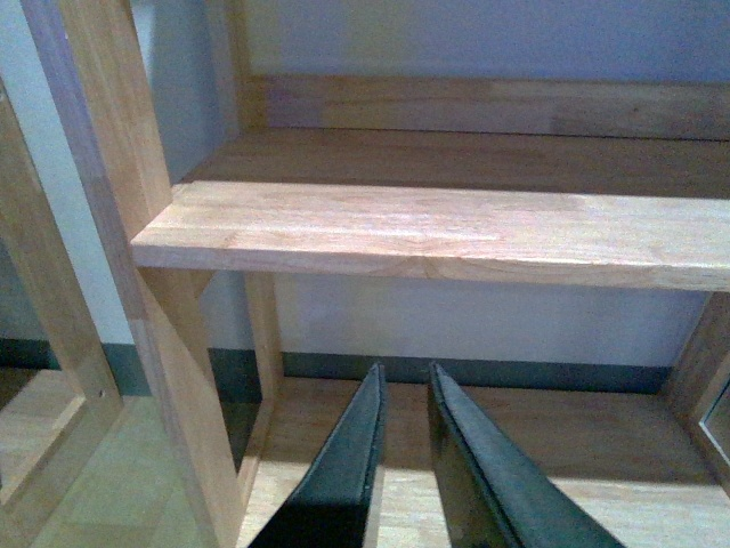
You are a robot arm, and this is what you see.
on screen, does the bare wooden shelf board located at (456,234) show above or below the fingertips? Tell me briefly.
In the frame, the bare wooden shelf board located at (456,234) is above the fingertips.
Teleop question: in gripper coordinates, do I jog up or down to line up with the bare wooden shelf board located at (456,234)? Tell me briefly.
Shift down.
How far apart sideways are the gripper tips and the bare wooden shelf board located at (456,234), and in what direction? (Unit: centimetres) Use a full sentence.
The TCP must translate sideways to align with the bare wooden shelf board located at (456,234), by 5cm to the right.
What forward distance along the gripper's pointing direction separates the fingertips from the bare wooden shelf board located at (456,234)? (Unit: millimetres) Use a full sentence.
Along the gripper's pointing direction, the bare wooden shelf board located at (456,234) lies ahead of the fingertips by 191mm.
